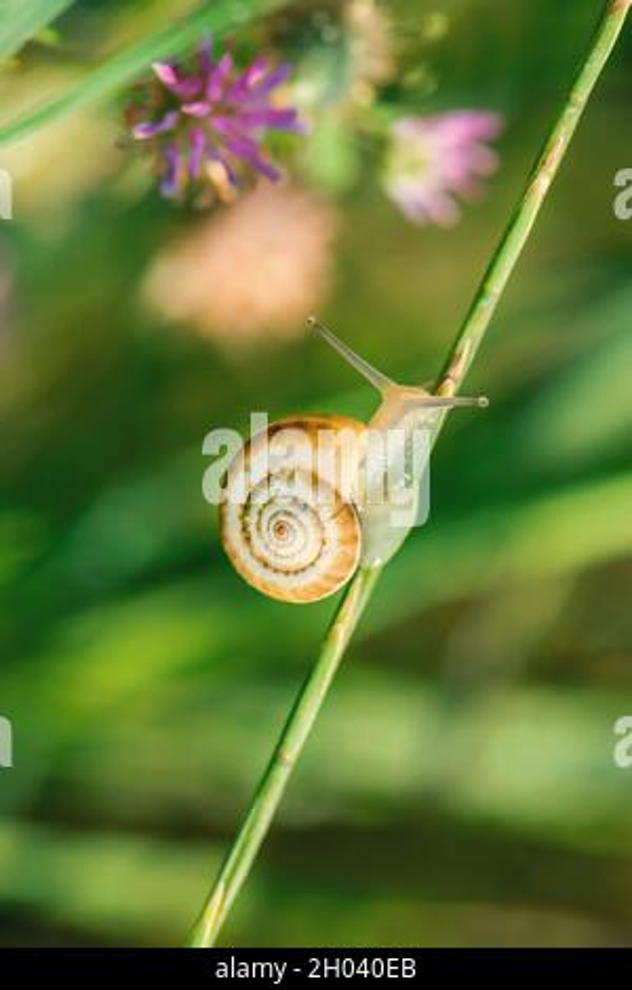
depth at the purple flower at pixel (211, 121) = 189 millimetres
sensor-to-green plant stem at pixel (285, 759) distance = 150 millimetres
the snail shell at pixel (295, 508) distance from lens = 175 millimetres
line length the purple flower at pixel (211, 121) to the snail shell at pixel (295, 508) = 40 millimetres
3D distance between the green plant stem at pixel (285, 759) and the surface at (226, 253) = 102 millimetres
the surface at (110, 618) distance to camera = 236 millimetres
